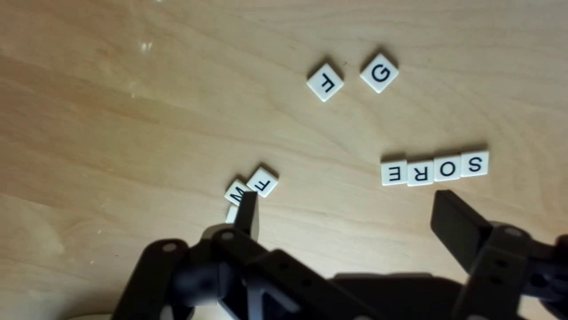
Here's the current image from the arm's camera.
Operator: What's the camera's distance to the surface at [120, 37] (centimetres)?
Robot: 22.1 cm
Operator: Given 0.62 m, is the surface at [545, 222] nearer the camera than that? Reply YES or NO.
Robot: YES
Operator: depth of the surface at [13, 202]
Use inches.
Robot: 11.2 in
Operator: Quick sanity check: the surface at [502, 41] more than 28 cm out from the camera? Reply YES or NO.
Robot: NO
